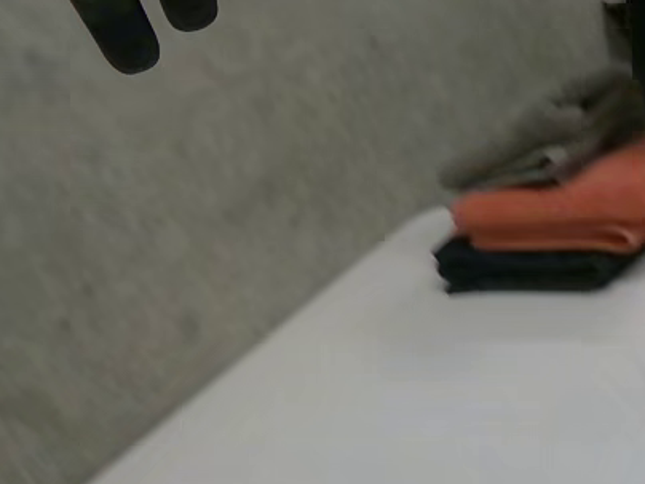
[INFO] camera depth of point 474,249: 0.63 m
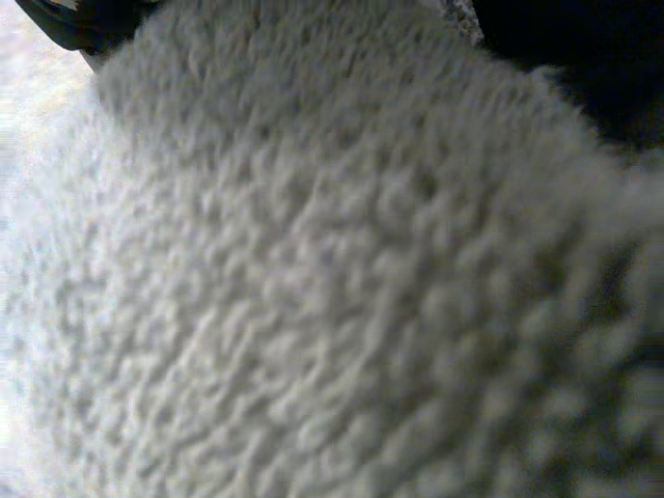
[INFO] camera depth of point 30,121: 0.40 m
